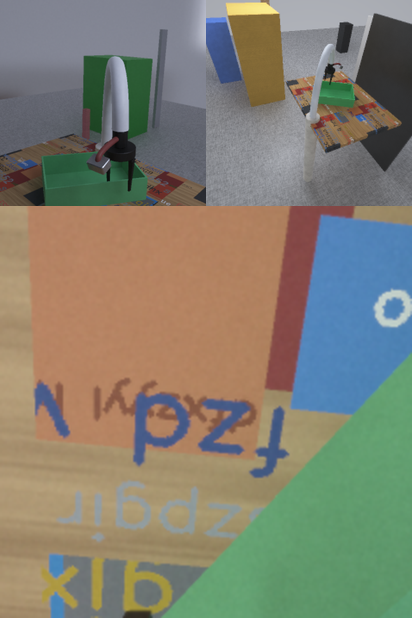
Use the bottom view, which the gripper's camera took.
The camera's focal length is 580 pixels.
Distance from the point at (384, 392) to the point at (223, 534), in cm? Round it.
7
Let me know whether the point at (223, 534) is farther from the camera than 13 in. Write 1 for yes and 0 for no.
0
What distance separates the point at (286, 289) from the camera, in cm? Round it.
15
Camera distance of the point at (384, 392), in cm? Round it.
16
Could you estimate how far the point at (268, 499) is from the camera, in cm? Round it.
18
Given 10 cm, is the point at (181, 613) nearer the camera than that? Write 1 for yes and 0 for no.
0
